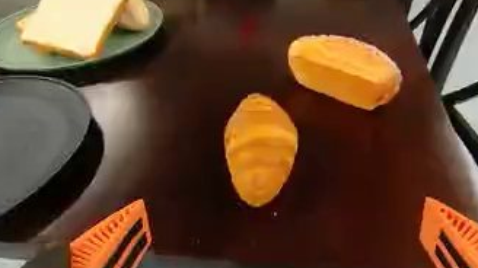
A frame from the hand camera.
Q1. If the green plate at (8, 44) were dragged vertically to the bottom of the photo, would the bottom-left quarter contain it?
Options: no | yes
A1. yes

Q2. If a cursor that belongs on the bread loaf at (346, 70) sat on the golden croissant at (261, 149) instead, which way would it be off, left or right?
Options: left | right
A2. left

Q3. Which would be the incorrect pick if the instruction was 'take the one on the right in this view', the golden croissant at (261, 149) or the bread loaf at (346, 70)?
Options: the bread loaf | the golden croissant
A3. the golden croissant

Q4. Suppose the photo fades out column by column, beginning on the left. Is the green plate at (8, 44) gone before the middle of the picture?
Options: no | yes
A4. yes

